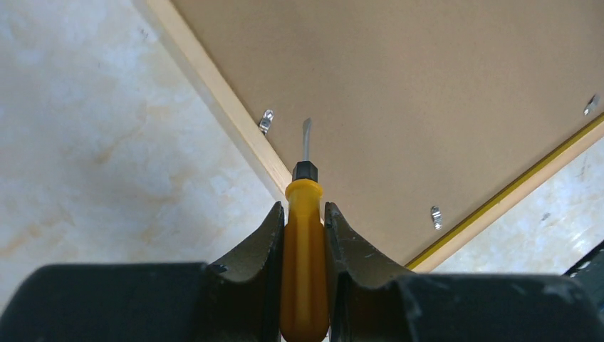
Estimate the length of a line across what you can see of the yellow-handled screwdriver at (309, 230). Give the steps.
Actual size ~ 1.6 cm
Edges: (284, 230), (323, 230)
Size in pixels = 323 - 284 = 39 px
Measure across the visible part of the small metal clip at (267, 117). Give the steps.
Actual size ~ 2.0 cm
Edges: (261, 131), (271, 110)
Size in pixels = sqrt((271 - 261)**2 + (131 - 110)**2) = 23 px
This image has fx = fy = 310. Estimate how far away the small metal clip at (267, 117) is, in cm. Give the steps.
Depth = focal length * actual size / size in pixels = 310 * 2.0 / 23 = 27.0 cm
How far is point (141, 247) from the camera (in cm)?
25.7
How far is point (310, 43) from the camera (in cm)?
25.4
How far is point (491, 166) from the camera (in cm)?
30.6
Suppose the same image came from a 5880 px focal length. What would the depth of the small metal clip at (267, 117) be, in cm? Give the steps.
Depth = focal length * actual size / size in pixels = 5880 * 2.0 / 23 = 511.3 cm
